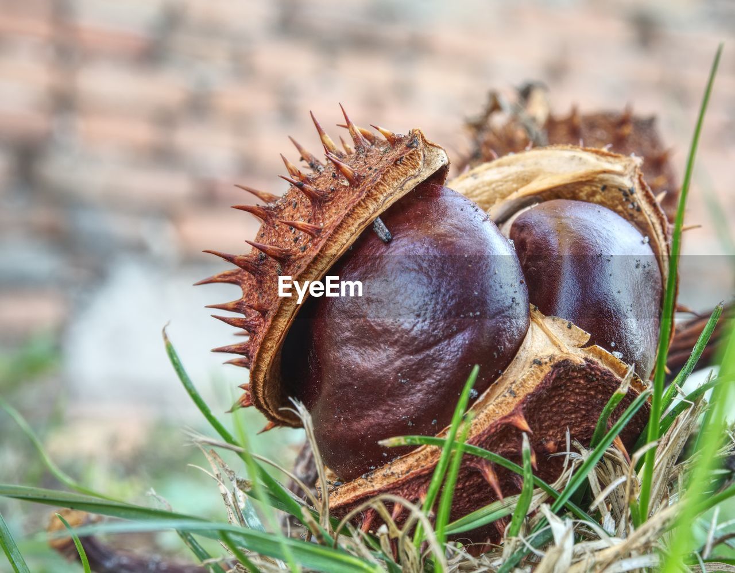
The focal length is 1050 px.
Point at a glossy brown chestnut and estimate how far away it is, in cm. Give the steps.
Pixel: (407, 328)
Edges: (321, 452), (487, 216)
Apparent size = sqrt((487 - 321)^2 + (452 - 216)^2) = 289 px
True size ≈ 3.6 cm
Distance from the camera = focal length * true size / apparent size = 1050 * 3.6 / 289 = 13.1 cm
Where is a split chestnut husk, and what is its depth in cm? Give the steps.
Pixel: (526, 375)
Edges: (221, 254), (643, 386)
Apparent size = sqrt((643 - 221)^2 + (386 - 254)^2) = 442 px
True size ≈ 5.7 cm
Distance from the camera = focal length * true size / apparent size = 1050 * 5.7 / 442 = 13.5 cm
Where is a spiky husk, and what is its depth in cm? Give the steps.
Pixel: (313, 242)
Edges: (236, 405), (386, 131)
Apparent size = sqrt((386 - 236)^2 + (405 - 131)^2) = 312 px
True size ≈ 4.1 cm
Distance from the camera = focal length * true size / apparent size = 1050 * 4.1 / 312 = 13.8 cm
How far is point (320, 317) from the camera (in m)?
0.137
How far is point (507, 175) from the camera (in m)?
0.162
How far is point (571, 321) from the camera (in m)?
0.134
